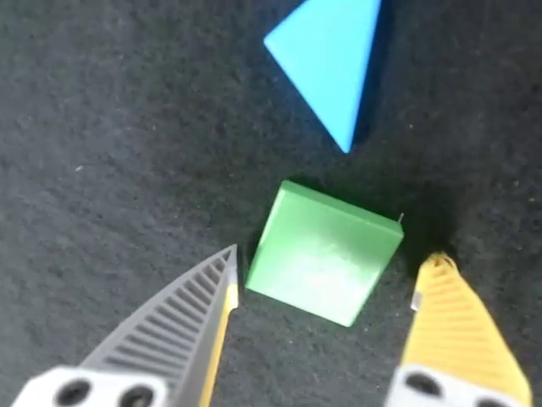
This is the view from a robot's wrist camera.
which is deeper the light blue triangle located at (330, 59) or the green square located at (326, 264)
The green square.
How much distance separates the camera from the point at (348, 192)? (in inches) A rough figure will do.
4 inches.
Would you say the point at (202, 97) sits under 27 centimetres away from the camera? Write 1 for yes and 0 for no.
1
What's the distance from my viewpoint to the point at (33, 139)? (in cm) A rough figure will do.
13 centimetres.
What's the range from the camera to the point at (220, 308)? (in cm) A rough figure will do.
10 centimetres.
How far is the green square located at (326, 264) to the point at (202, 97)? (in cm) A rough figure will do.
6 centimetres.
